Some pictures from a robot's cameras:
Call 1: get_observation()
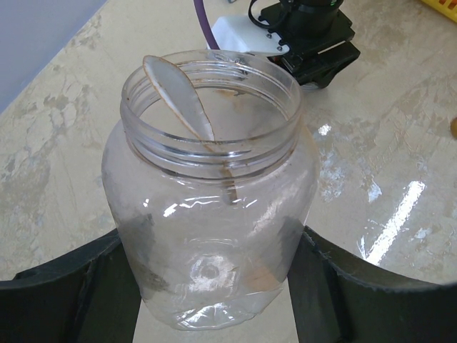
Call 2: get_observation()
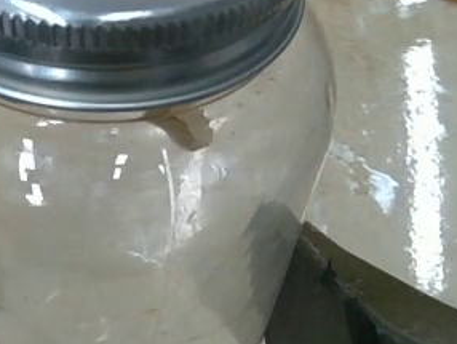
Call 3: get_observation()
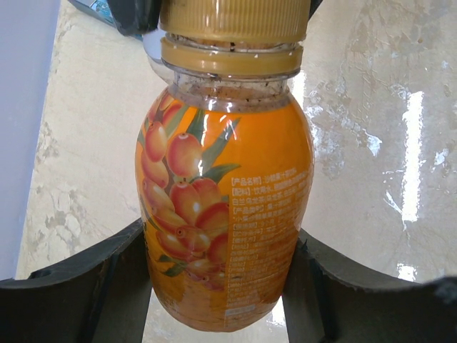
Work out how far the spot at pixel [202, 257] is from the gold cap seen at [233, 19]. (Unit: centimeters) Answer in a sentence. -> The estimated distance from the gold cap seen at [233, 19] to the spot at pixel [202, 257] is 6.4 cm.
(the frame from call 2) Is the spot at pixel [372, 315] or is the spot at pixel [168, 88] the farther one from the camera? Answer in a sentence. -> Between the spot at pixel [168, 88] and the spot at pixel [372, 315], the one that lies farther from the camera is the spot at pixel [372, 315].
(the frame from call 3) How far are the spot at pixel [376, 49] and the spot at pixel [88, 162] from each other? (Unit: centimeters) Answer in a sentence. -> A string stretched from the spot at pixel [376, 49] to the spot at pixel [88, 162] would measure 45.8 cm.
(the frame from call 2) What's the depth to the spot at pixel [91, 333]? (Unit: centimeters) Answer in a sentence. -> Judging by eye, the spot at pixel [91, 333] is 9.1 cm from the camera.
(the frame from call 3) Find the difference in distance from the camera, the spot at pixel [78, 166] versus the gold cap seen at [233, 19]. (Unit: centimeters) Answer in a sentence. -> The distance from the camera to the spot at pixel [78, 166] exceeds that to the gold cap seen at [233, 19] by 41.1 cm.
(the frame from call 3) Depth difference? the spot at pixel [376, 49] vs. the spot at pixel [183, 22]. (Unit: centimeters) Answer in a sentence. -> Relative to the camera, the spot at pixel [376, 49] is deeper than the spot at pixel [183, 22] by 27.7 cm.
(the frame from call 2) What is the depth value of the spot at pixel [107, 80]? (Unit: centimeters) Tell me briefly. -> The spot at pixel [107, 80] sits 6.2 cm from the camera.
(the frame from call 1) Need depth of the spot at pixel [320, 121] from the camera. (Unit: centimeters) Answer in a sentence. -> The spot at pixel [320, 121] has a depth from the camera of 38.0 cm.
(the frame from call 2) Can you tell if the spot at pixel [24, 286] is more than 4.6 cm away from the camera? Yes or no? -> yes
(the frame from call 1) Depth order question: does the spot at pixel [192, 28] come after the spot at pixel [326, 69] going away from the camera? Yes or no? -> yes
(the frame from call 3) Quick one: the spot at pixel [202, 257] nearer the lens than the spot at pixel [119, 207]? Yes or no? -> yes
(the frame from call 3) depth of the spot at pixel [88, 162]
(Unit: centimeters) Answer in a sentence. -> From where the picture was taken, the spot at pixel [88, 162] is about 46.4 cm away.
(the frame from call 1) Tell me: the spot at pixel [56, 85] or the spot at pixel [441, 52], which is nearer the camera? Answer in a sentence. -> Of the spot at pixel [441, 52] and the spot at pixel [56, 85], the one nearer the lens is the spot at pixel [441, 52].
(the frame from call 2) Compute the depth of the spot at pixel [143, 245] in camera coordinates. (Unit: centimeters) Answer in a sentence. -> Relative to the camera, the spot at pixel [143, 245] sits at a depth of 7.6 cm.
